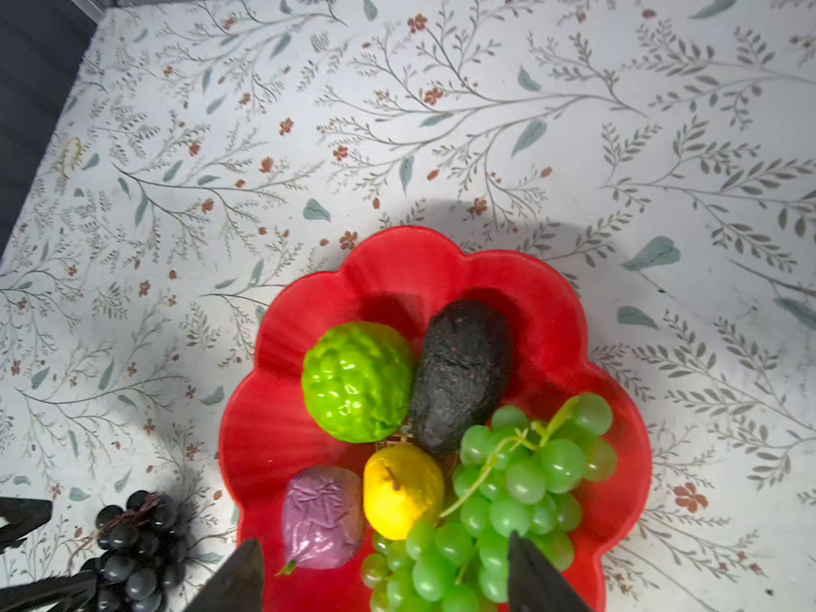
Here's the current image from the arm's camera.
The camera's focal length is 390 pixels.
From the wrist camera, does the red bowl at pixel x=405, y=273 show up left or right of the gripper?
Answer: Should be right.
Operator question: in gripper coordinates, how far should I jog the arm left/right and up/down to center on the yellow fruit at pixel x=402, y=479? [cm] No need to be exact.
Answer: Move the gripper 1 cm to the right and 7 cm down.
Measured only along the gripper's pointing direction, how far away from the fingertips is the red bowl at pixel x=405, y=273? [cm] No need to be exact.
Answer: 19 cm more.
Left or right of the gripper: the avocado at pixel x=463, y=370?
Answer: Right, judging by the image.
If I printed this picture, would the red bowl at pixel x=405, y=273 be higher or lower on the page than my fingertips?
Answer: The red bowl at pixel x=405, y=273 is higher in the picture.
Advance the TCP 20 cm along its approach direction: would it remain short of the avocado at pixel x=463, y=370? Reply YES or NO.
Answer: NO.
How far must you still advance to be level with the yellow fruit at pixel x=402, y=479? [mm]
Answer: Looks like 99 mm.
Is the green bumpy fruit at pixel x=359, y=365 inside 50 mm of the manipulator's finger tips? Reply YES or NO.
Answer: NO.
